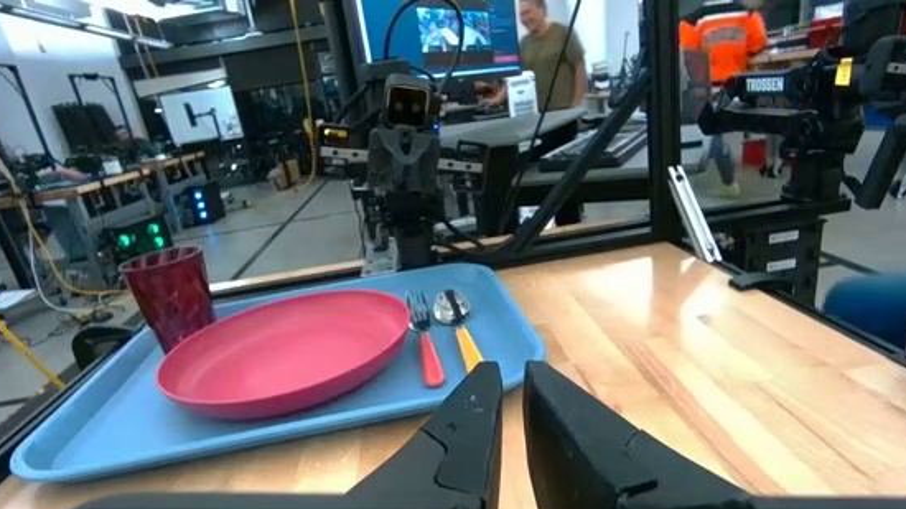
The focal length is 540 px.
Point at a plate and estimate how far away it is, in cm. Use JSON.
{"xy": [285, 354], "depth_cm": 57.4}
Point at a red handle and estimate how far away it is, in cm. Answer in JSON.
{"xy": [429, 354], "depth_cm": 52.3}
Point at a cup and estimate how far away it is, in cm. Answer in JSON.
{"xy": [165, 274], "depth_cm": 59.3}
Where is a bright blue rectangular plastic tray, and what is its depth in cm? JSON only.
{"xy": [117, 430], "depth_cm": 48.4}
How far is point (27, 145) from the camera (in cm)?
463.0
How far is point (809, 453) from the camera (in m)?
0.34
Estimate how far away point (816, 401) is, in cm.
38.4
